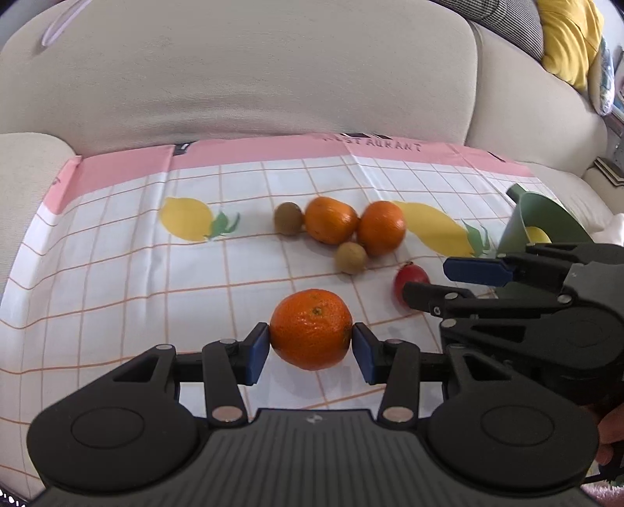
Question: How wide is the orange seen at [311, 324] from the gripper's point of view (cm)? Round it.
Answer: Maybe 4cm.

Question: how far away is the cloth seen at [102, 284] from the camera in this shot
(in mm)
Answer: That's 205mm.

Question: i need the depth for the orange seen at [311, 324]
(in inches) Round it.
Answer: Maybe 5in.

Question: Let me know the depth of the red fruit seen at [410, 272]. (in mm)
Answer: Looks like 227mm.

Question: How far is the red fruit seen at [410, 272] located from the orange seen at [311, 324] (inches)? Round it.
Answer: Straight line: 5in.

